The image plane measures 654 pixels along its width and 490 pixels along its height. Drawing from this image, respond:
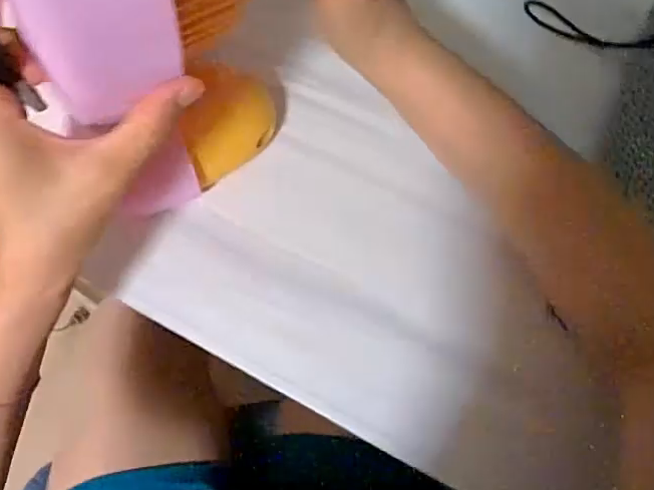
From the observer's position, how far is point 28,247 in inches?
9.18

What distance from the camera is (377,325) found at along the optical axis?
0.33 meters

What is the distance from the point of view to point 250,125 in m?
0.36

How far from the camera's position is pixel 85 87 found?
0.21 metres

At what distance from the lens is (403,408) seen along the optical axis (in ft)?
1.06
